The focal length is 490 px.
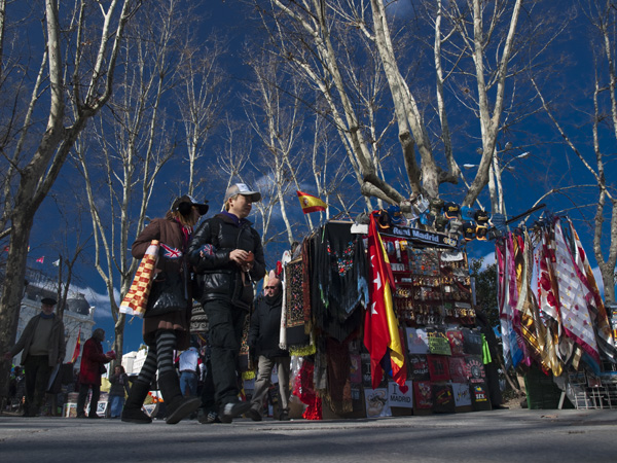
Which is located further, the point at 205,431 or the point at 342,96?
the point at 342,96

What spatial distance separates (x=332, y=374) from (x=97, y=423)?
3.17 meters

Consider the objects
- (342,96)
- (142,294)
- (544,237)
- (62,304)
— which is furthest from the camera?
(62,304)

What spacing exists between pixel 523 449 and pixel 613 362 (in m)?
4.87

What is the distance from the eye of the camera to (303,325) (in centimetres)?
665

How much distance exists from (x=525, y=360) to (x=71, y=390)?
13.7m

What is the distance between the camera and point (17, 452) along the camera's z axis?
1678 mm

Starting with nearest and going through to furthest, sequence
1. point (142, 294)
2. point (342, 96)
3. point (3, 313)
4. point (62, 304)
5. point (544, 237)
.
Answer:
1. point (142, 294)
2. point (544, 237)
3. point (3, 313)
4. point (342, 96)
5. point (62, 304)

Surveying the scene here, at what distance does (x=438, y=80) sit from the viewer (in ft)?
38.5

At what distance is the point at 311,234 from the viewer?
23.9 ft

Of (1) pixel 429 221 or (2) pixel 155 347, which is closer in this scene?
(2) pixel 155 347

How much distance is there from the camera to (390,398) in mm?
6945

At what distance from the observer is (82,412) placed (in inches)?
387

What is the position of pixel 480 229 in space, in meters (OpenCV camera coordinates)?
(2.90, -0.03, 8.33)

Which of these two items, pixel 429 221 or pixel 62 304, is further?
pixel 62 304

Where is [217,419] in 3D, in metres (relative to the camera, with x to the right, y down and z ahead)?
(-0.75, 1.55, 4.08)

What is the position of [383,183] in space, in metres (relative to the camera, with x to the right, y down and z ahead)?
(1.41, -0.90, 9.34)

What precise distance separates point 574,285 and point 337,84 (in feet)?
18.1

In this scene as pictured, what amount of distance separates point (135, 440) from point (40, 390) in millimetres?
6471

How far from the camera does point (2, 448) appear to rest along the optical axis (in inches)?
70.4

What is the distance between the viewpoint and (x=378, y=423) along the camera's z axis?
418cm

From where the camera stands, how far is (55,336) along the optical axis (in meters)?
7.77

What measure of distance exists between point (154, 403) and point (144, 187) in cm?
812
